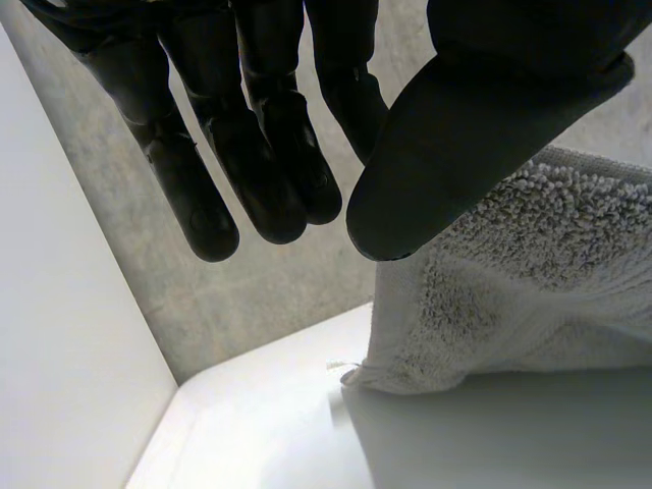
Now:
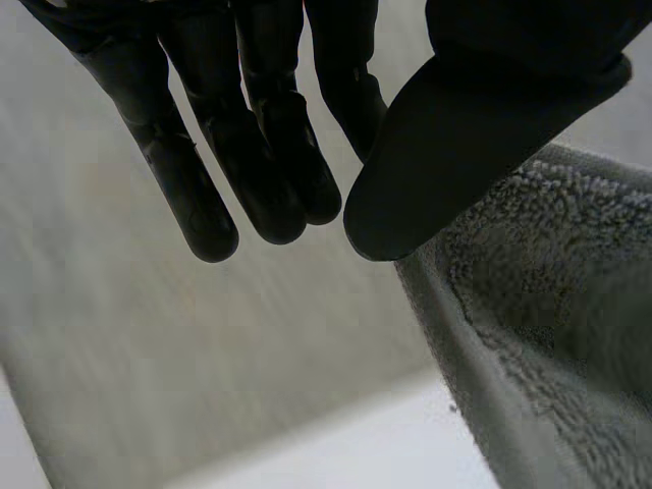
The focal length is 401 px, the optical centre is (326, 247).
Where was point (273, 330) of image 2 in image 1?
[319, 237]
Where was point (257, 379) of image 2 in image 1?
[308, 277]
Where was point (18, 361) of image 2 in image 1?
[130, 263]
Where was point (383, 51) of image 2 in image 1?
out of view
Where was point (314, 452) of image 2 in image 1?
[355, 327]
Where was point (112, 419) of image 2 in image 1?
[199, 307]
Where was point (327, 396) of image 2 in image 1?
[365, 291]
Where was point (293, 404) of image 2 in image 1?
[338, 297]
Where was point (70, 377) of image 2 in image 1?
[167, 275]
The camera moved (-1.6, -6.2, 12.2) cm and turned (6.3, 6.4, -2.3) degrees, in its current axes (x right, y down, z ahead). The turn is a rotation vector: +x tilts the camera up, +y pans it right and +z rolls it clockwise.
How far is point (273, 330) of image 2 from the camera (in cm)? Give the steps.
Same point in image 1: (319, 237)
Lens distortion: small
Corrected for the turn = (319, 237) rotated by (-6.3, -6.4, 2.3) degrees = (273, 280)
Disparity in y = 280 - 330 = -50 px
Pixels from centre = 280 - 247 = 33 px
Depth = (focal length · move down - pixels from centre · move ahead) / disparity = (401 · (-6.2) - 33 · 12.2) / (-50) = (-2486.2 - 402.6) / (-50) = -2888.8 / (-50) = 57.8 cm
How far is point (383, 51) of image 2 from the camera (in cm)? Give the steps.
Same point in image 1: out of view, so can't triangulate
Depth ≈ 60.0 cm
